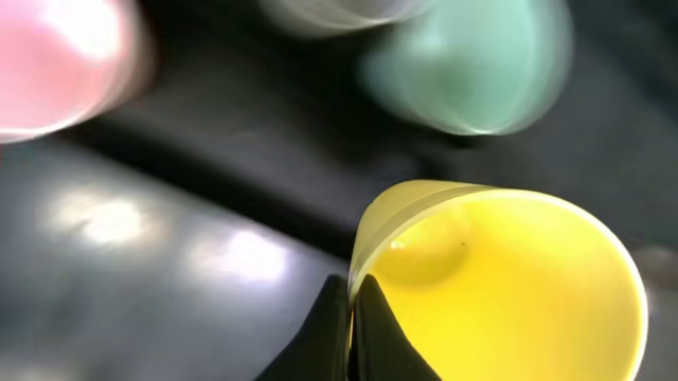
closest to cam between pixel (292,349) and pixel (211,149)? Pixel (292,349).
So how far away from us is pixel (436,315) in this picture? 5.7 in.
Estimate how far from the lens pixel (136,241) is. 8.4 in.
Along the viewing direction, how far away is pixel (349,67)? 8.9 in.
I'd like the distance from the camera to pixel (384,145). 9.7 in.
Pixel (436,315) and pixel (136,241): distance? 7.2 in.
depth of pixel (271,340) 10.0 in.
